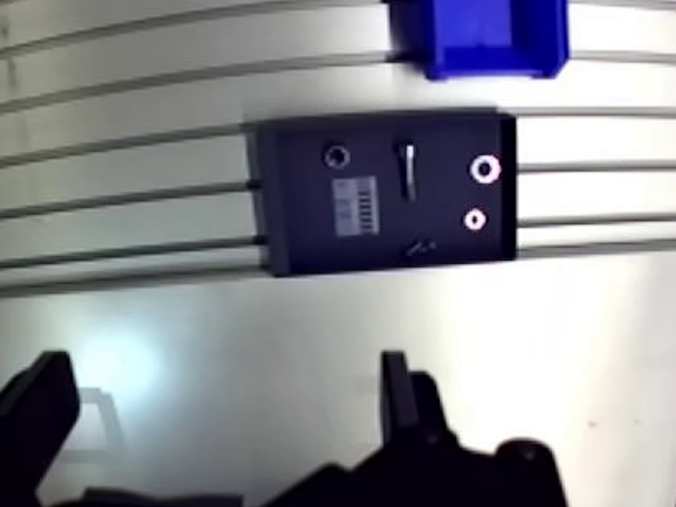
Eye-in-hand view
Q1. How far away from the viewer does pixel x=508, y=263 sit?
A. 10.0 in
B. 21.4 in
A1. B. 21.4 in

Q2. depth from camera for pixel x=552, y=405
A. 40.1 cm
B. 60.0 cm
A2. B. 60.0 cm

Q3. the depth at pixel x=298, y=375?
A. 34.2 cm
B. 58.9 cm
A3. B. 58.9 cm

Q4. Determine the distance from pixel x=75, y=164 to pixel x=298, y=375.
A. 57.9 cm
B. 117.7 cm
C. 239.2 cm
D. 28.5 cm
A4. D. 28.5 cm

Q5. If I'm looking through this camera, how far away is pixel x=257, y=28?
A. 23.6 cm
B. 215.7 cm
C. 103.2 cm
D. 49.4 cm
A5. D. 49.4 cm

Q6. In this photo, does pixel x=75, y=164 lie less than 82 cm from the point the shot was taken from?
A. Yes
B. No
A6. A. Yes

